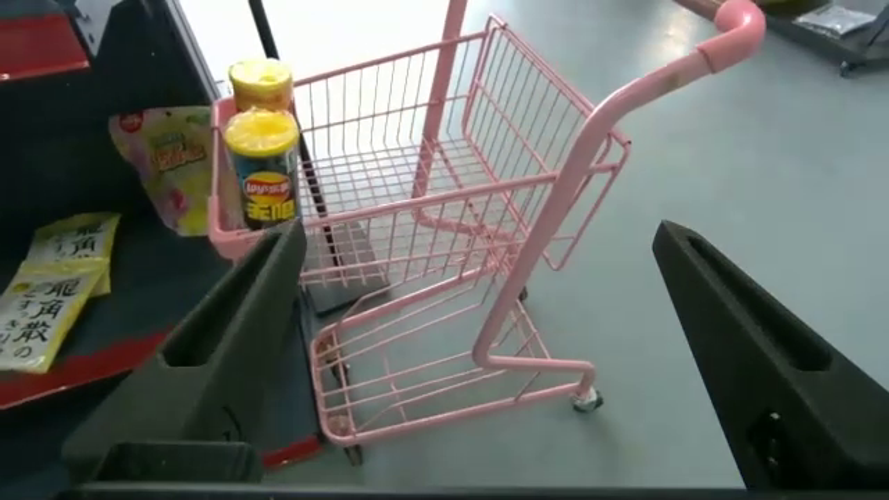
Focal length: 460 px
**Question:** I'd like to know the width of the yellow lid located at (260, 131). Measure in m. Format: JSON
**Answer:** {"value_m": 0.065}

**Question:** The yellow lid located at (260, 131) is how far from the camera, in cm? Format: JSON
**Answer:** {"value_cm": 42.8}

